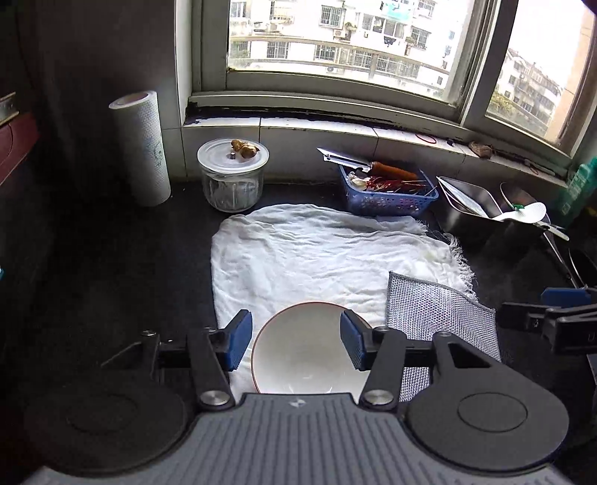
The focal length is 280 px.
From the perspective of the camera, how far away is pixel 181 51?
12.62 inches

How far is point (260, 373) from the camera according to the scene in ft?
0.684

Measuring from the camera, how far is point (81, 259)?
318 millimetres

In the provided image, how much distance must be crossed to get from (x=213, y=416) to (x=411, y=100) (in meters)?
0.594

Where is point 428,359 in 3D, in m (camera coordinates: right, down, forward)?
(0.049, 0.041, 0.089)

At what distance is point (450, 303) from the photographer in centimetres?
33.3

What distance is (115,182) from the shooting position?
0.379m

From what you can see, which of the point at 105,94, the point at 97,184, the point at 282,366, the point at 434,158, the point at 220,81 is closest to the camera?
the point at 282,366

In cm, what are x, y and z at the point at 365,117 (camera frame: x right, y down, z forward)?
(12.7, -23.9, 46.1)

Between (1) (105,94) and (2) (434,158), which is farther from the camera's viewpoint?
(2) (434,158)

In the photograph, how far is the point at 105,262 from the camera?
0.322m

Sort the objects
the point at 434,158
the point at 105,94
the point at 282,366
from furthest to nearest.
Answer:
the point at 434,158 > the point at 105,94 > the point at 282,366

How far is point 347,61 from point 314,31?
0.287ft

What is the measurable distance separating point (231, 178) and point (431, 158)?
0.369m

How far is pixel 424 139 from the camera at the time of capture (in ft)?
1.503

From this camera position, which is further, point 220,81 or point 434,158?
point 434,158

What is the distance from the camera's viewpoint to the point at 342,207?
17.68 inches

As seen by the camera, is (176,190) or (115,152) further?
(176,190)

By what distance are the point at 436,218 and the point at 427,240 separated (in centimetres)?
7.3

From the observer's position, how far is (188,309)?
0.982 feet

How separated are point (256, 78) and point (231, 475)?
530 millimetres

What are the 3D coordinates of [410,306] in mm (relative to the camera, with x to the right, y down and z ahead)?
(146, 73, 329)

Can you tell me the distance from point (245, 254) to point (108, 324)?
198 millimetres
